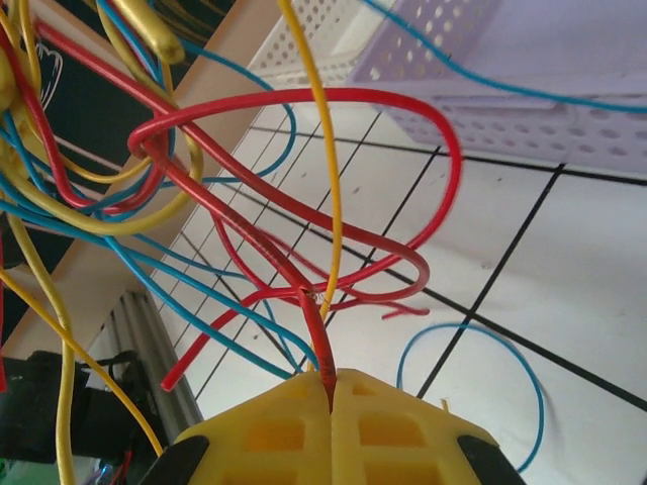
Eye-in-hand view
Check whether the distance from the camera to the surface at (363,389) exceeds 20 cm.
No.

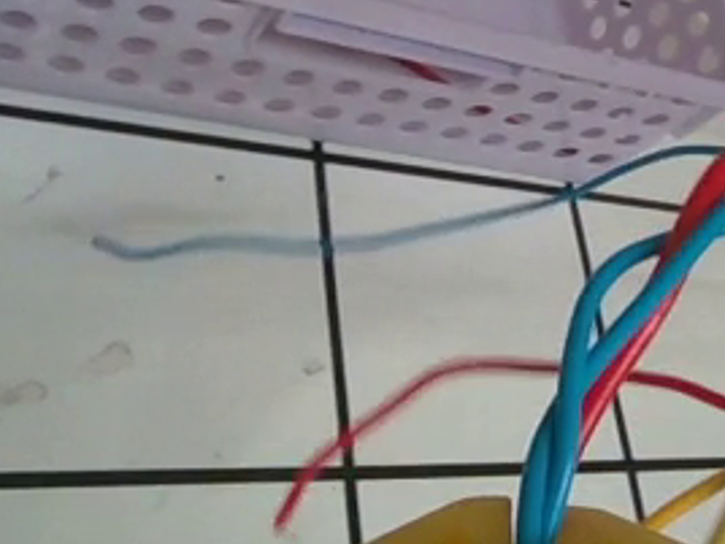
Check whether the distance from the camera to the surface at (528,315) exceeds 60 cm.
No.

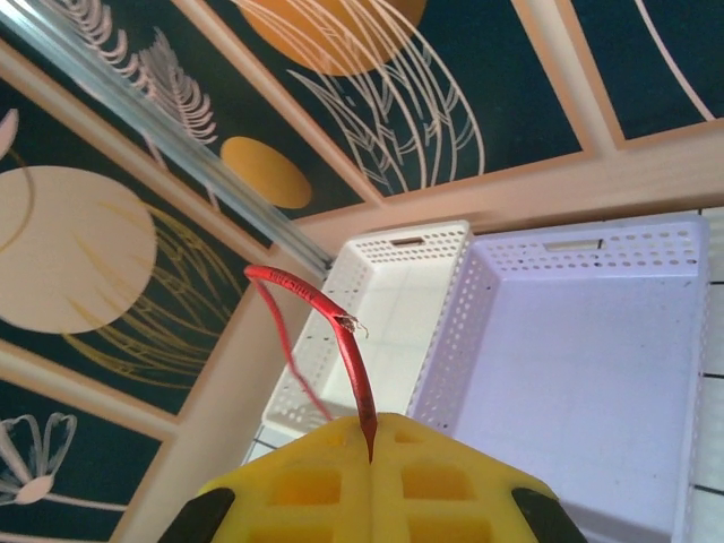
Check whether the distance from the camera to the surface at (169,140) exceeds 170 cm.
No.

